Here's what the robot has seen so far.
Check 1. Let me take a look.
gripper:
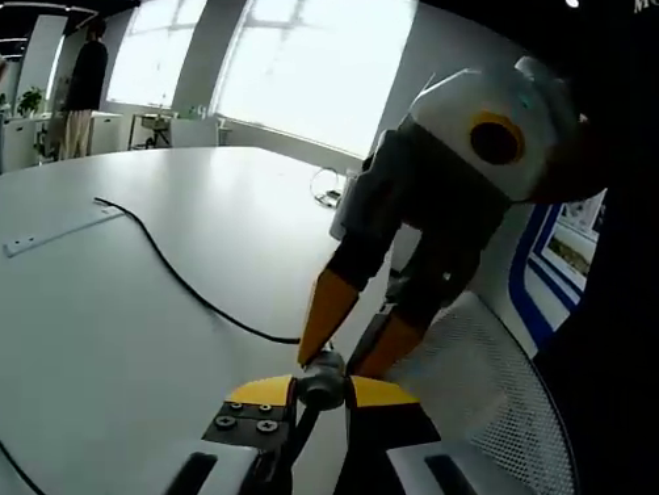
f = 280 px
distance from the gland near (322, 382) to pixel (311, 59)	2.76 m
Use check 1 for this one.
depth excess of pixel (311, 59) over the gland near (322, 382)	2.07 m
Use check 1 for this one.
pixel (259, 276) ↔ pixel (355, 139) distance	2.14 m
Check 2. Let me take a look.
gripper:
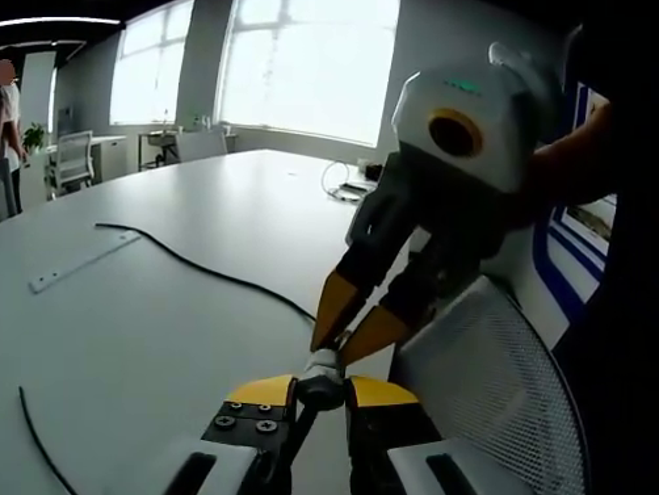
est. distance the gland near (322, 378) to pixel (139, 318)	0.35 m
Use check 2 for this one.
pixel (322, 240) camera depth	0.68 m
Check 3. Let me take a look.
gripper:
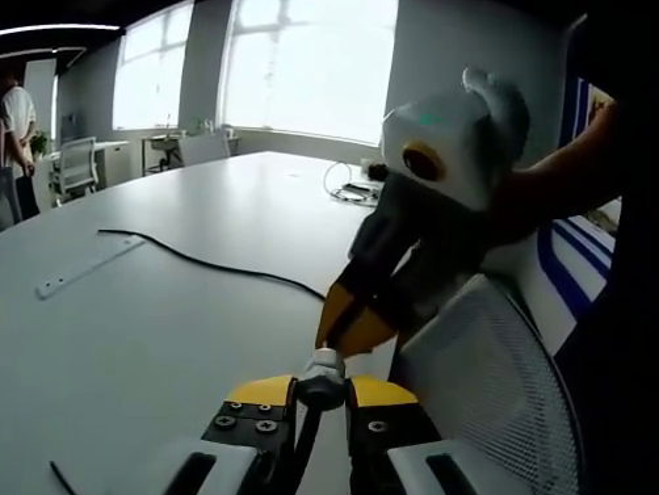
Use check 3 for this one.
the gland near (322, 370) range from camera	0.11 m
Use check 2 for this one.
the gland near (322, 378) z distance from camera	0.11 m
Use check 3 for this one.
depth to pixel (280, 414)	0.08 m
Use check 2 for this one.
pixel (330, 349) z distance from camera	0.14 m
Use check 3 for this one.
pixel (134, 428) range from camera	0.19 m
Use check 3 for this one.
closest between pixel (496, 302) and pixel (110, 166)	Pixel (496, 302)
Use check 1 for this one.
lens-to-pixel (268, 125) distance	2.48 m
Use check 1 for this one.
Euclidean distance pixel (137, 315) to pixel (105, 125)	3.54 m
